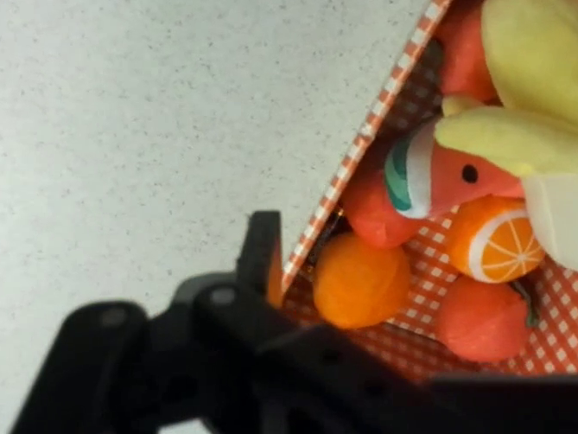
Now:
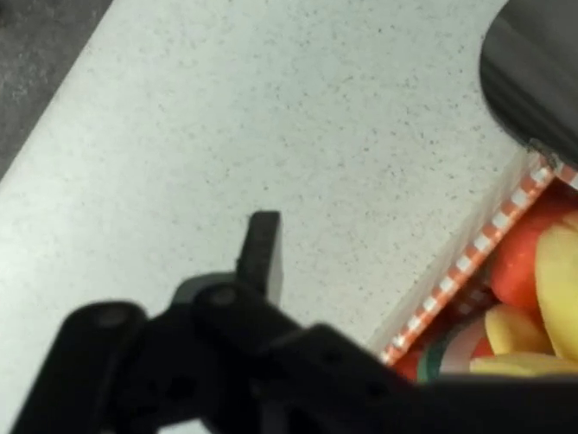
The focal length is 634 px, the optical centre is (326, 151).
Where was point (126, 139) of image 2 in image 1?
[58, 17]
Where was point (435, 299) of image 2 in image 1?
[396, 79]
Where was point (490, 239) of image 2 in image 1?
[441, 4]
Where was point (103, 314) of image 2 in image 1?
on the gripper
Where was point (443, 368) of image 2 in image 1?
[412, 159]
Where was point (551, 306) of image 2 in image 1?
[505, 61]
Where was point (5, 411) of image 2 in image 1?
out of view
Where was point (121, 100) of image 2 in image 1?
out of view
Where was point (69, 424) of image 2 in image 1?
on the gripper
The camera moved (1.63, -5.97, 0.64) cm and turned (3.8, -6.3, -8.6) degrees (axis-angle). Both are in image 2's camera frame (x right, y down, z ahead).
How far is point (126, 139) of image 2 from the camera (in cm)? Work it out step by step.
Match in image 1: (58, 17)
Lens distortion: small
Without the rotation = (58, 17) rotated by (-3.8, 6.3, 8.6) degrees = (158, 33)
Shift in y = 33 − 139 = -106 px
Pixels from centre = 33 − 151 = -118 px
Depth = (focal length × move down − pixels from centre × move ahead) ÷ shift = (634 × (-5.97) − (-118) × 0.64) ÷ (-106) = (-3784.98 − (-75.52)) ÷ (-106) = -3709.46 ÷ (-106) = 35.0 cm
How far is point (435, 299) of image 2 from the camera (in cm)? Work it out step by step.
Match in image 1: (396, 79)
Lens distortion: small
Without the rotation = (396, 79) rotated by (-3.8, 6.3, 8.6) degrees = (474, 137)
Shift in y = 137 − 299 = -162 px
Pixels from centre = 137 − 151 = -14 px
Depth = (focal length × move down − pixels from centre × move ahead) ÷ shift = (634 × (-5.97) − (-14) × 0.64) ÷ (-162) = (-3784.98 − (-8.96)) ÷ (-162) = -3776.02 ÷ (-162) = 23.3 cm
